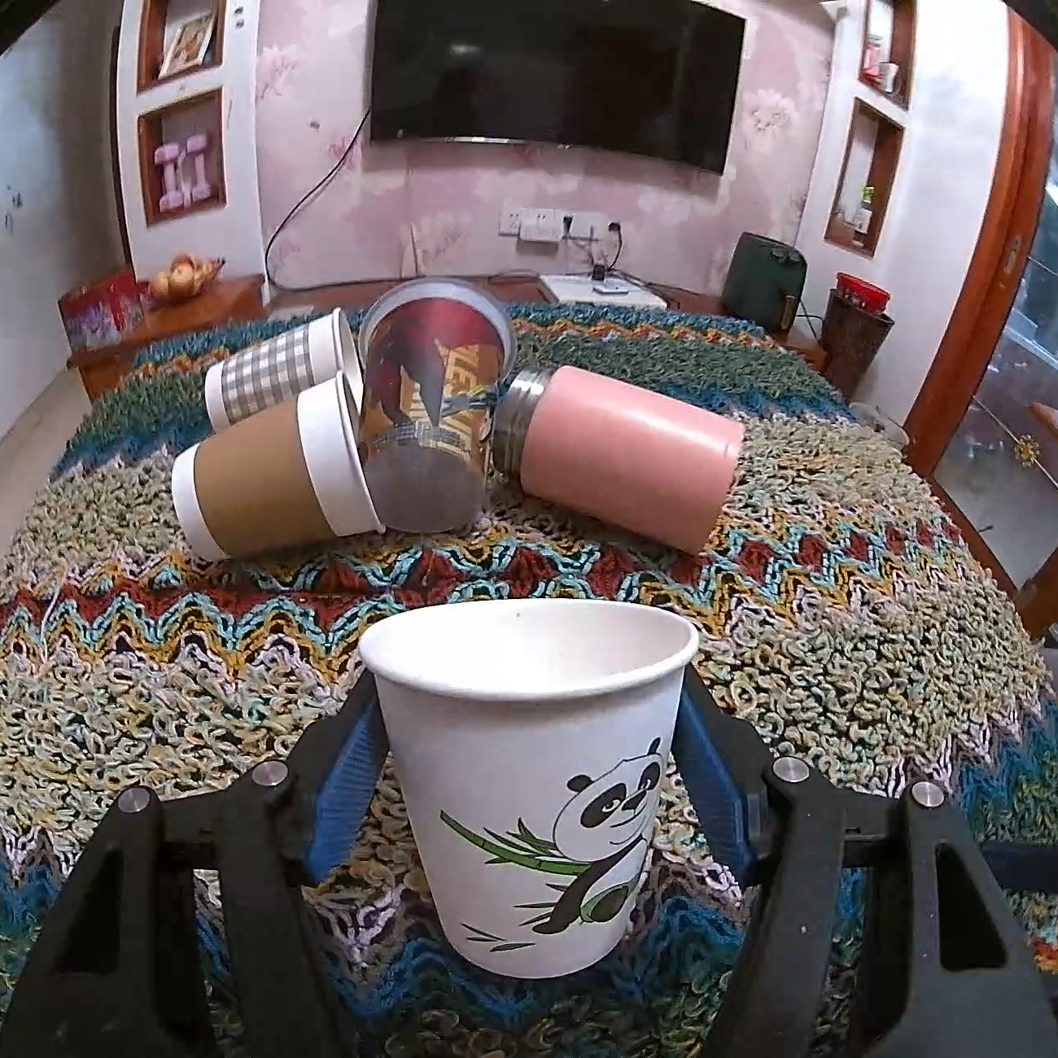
Query: Output the position of the pink tumbler relative to the camera: x, y, z in cm, axes x right, y down, z forward.
Result: 3.9, -3.7, 19.9
Query: Assuming the axes x right, y down, z forward, what is the location of the white paper cup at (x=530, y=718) in cm relative to the camera?
Result: 0.1, 2.6, 7.3
